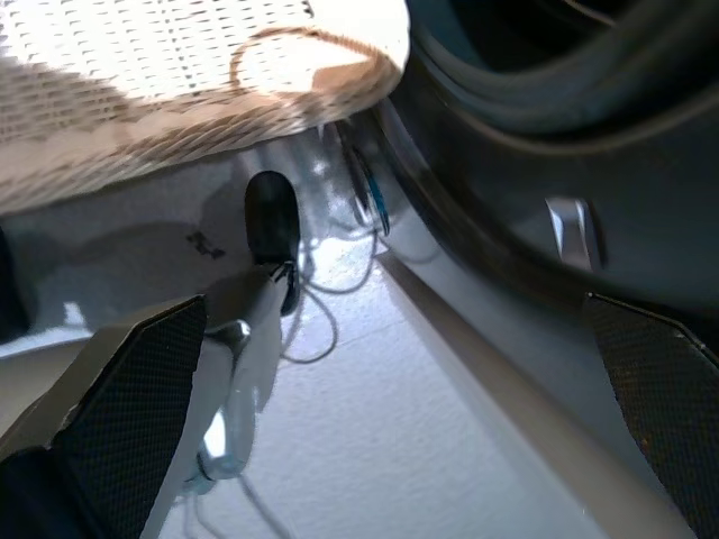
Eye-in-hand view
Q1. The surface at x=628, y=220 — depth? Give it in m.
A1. 0.128 metres

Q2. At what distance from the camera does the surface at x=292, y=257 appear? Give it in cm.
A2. 57.7 centimetres

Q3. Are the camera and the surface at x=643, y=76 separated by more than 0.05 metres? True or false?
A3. true

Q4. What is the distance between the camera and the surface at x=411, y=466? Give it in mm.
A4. 698 millimetres

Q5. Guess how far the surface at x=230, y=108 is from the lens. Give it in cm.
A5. 22.7 centimetres

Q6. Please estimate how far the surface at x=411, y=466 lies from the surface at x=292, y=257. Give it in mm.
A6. 391 millimetres

